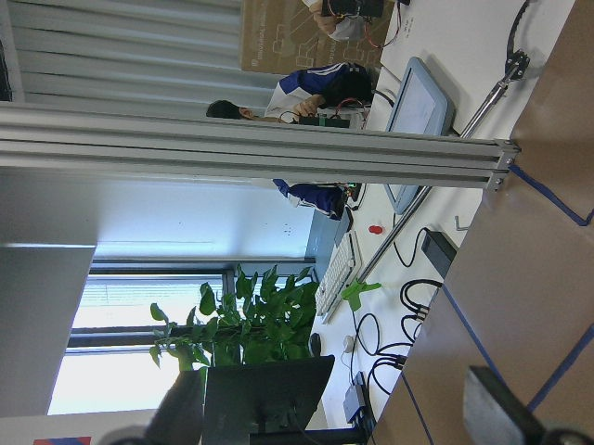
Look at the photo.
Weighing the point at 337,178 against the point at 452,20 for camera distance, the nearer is the point at 337,178.
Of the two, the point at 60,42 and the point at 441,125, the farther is the point at 60,42.
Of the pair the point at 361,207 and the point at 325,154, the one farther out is the point at 361,207.
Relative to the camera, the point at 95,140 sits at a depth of 17.5 in.
